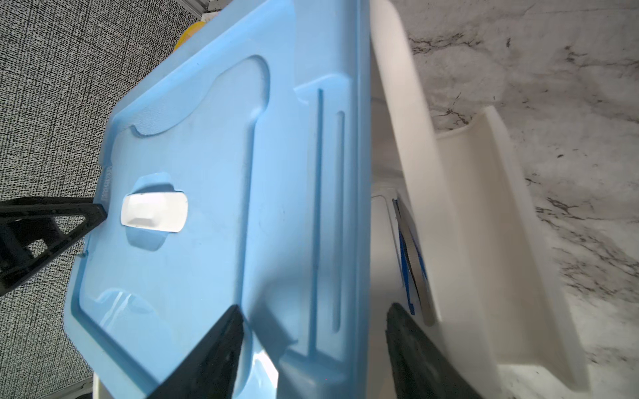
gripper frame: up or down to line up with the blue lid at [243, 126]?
Up
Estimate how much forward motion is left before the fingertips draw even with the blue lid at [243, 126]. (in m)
~0.058 metres
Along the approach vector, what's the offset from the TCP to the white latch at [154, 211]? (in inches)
~3.1 inches
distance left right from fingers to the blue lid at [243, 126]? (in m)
Left: 0.033 metres
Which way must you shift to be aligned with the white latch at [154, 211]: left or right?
Left
